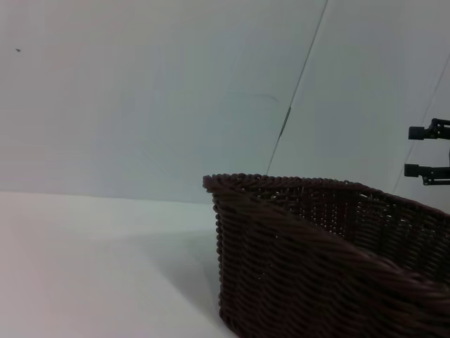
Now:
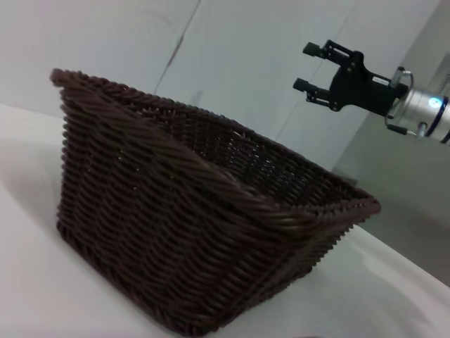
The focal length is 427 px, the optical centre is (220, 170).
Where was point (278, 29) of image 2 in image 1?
[381, 77]
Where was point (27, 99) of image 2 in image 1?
[165, 191]
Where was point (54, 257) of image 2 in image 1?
out of view
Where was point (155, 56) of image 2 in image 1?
[267, 131]
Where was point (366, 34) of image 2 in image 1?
out of view
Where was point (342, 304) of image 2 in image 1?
out of view
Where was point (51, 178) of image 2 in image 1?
[201, 265]
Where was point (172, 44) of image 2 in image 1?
[282, 117]
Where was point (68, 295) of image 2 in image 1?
out of view
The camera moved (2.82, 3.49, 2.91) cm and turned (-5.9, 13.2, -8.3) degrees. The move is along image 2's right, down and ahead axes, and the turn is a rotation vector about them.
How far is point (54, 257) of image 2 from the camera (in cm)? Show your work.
In image 1: out of view, so can't triangulate
Estimated depth ≈ 31.4 cm
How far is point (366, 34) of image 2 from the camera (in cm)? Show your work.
In image 1: out of view, so can't triangulate
Estimated depth ≈ 99.5 cm
